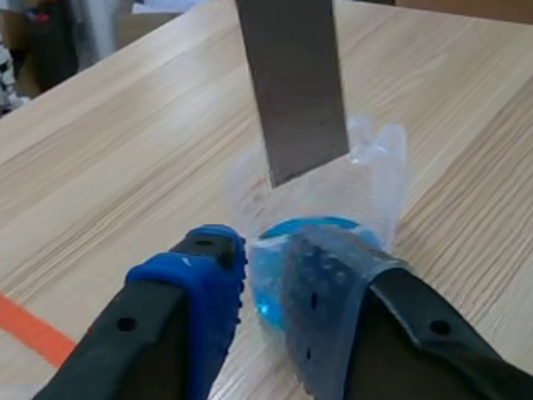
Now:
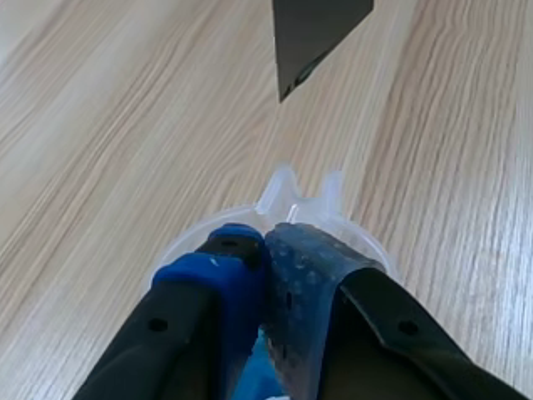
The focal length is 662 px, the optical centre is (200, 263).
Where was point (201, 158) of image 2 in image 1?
hidden
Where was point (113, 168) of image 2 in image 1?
[252, 129]
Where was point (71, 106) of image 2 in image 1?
[236, 83]
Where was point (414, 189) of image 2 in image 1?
[489, 181]
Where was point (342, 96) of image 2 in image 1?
[458, 107]
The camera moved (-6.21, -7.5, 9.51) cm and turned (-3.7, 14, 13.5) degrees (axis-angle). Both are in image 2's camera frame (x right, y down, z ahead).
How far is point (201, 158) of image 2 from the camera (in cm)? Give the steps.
In image 1: hidden, so can't triangulate
Depth by eye ~ 43.5 cm
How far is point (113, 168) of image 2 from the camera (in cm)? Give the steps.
In image 1: (252, 129)
Lens distortion: small
Corrected for the turn = (252, 129) rotated by (3.7, -14, -13.5) degrees = (51, 92)
Parallax in y = 92 - 168 = -76 px
Pixels from centre = 92 - 263 = -171 px
Depth = (focal length * move down - pixels from centre * move ahead) / parallax = (662 * (-7.5) - (-171) * 9.51) / (-76) = (-4965 - (-1626.21)) / (-76) = -3338.79 / (-76) = 43.9 cm
